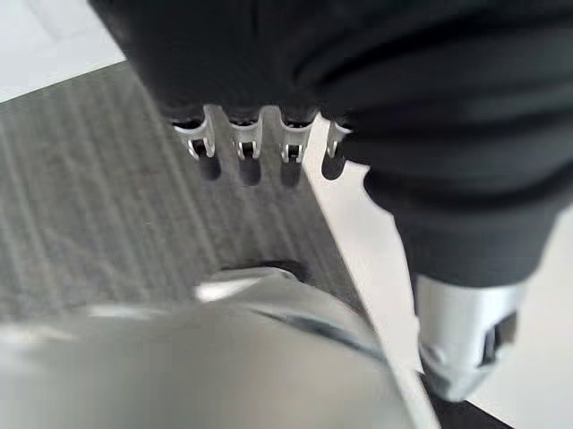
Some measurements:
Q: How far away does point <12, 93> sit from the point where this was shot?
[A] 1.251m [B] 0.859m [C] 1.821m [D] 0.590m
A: [D] 0.590m
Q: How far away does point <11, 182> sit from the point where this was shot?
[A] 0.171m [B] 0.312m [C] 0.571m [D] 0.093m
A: [C] 0.571m
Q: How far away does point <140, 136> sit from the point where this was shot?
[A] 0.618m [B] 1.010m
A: [A] 0.618m
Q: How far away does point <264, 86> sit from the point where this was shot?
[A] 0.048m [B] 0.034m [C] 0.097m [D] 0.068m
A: [D] 0.068m
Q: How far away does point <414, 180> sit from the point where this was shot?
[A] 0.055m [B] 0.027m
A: [A] 0.055m
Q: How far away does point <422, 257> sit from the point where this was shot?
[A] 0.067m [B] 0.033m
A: [A] 0.067m
